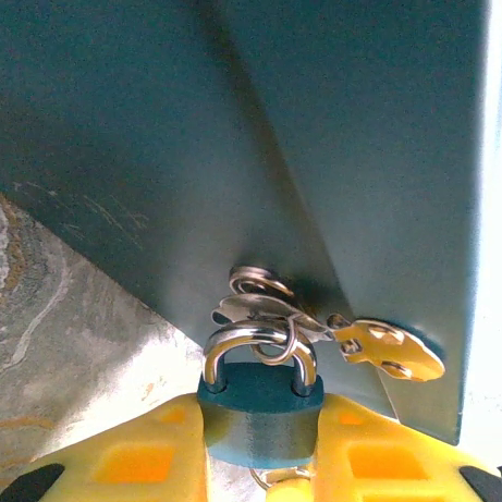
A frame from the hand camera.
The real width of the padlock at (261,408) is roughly 26 millimetres.
